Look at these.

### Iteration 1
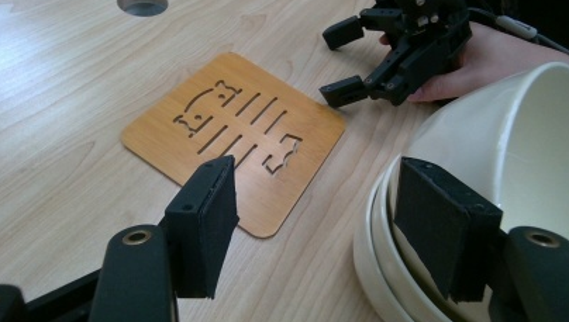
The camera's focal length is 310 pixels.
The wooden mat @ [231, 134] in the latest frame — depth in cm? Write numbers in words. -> twenty-five centimetres

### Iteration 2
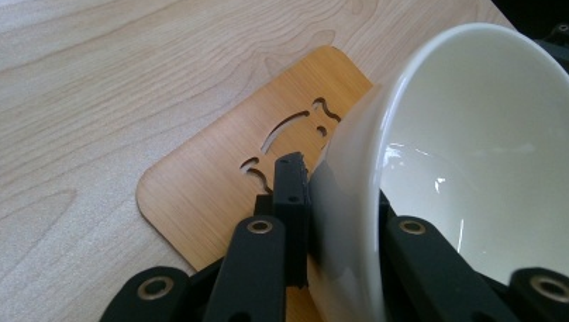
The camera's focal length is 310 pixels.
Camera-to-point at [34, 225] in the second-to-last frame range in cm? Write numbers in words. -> nineteen centimetres
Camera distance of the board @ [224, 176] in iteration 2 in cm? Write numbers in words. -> twelve centimetres

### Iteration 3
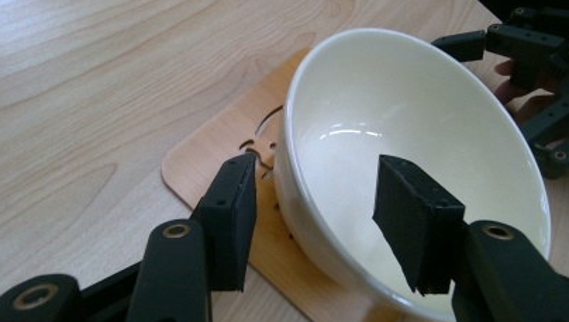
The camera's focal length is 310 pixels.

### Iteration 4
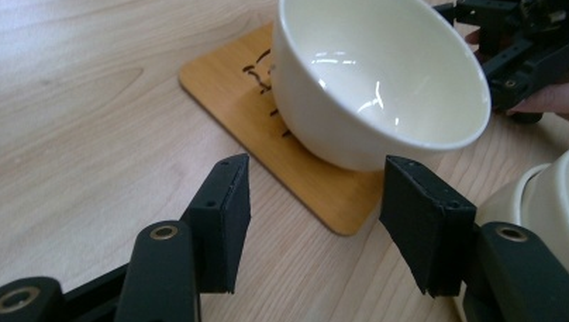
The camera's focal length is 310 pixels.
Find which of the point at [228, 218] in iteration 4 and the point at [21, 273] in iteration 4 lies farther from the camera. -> the point at [21, 273] in iteration 4
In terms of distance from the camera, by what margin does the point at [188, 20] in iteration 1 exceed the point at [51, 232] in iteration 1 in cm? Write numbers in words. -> thirteen centimetres
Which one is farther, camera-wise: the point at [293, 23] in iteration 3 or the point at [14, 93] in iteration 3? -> the point at [293, 23] in iteration 3
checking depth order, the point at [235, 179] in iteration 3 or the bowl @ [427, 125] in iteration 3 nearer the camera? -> the point at [235, 179] in iteration 3
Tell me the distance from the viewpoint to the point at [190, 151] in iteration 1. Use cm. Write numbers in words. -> twenty-four centimetres
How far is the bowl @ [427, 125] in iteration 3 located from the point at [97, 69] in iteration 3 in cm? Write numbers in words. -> eighteen centimetres
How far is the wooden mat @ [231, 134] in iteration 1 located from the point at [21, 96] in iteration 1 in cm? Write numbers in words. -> sixteen centimetres
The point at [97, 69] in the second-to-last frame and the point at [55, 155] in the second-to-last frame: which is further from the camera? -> the point at [97, 69] in the second-to-last frame
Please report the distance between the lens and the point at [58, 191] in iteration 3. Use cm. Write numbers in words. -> thirteen centimetres
